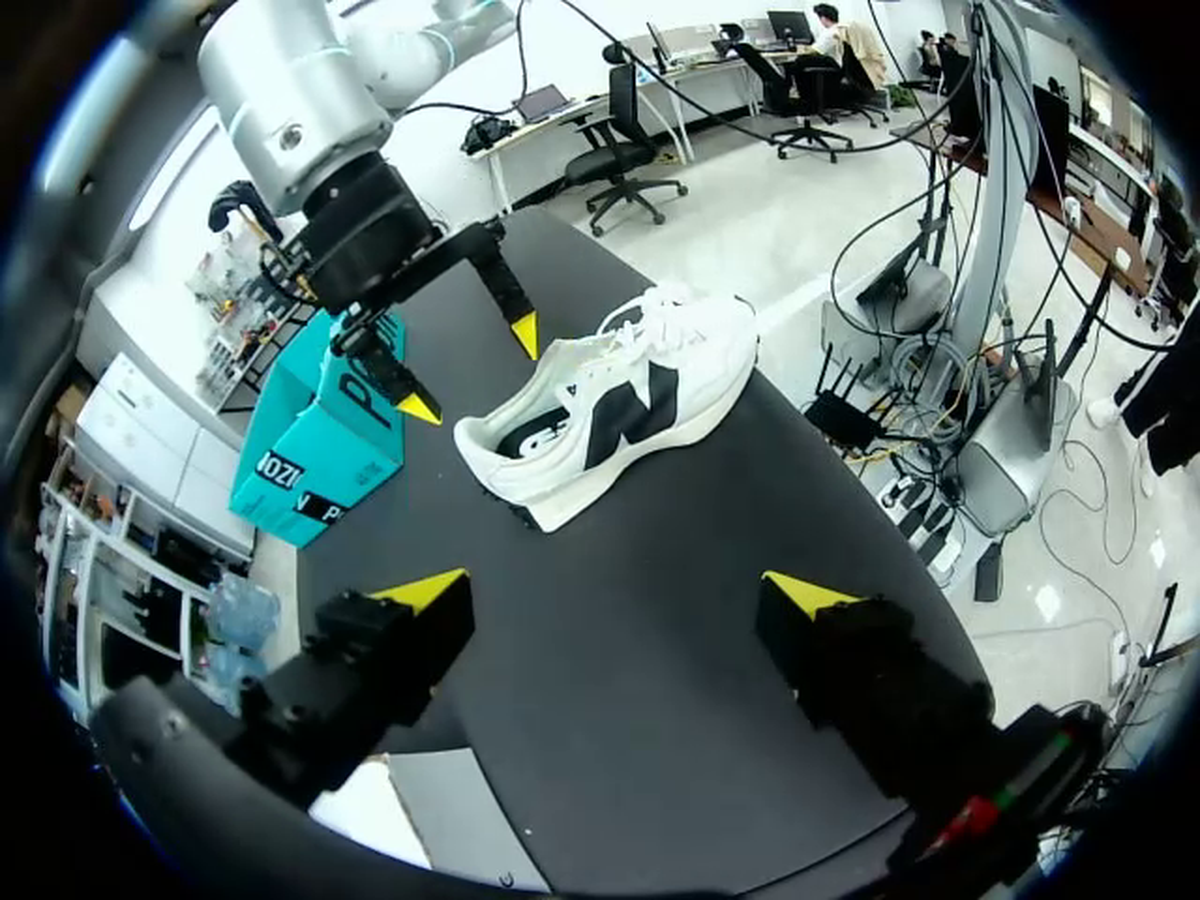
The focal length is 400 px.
[request] With the teal shoebox as reference, answer right or left: where is the shoe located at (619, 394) in the image?
[reply] Right
[request] Hey, can you tell me if the shoe is wider than 20cm?
[reply] No
